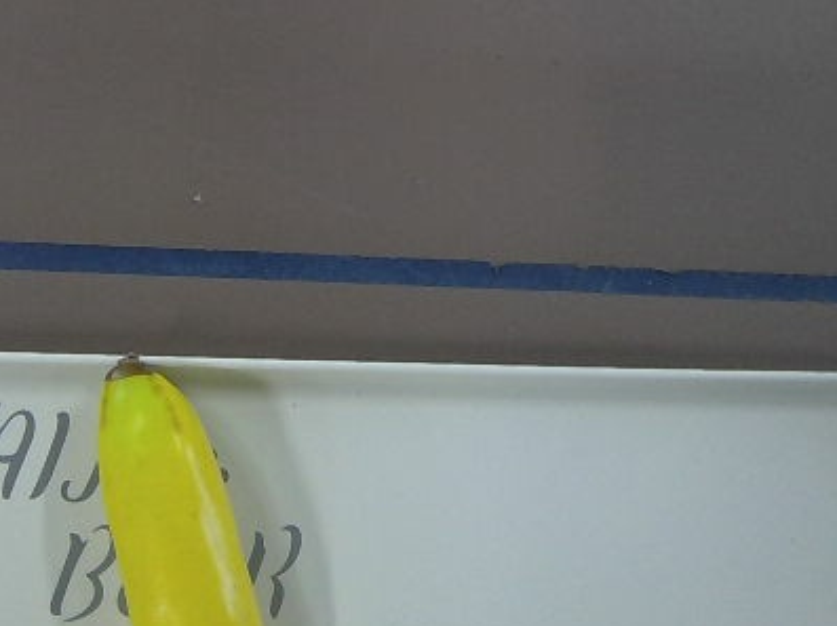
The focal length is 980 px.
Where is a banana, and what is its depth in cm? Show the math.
Location: (171, 523)
Edge pixels: (113, 532), (230, 506)
Span in pixels = √((230 − 113)² + (532 − 506)²) = 120 px
Actual span ≈ 3.6 cm
Depth = focal length × actual span ÷ span in pixels = 980 × 3.6 ÷ 120 = 29.4 cm
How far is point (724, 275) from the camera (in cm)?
35.9
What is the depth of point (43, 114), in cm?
35.3
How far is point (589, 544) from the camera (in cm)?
33.5
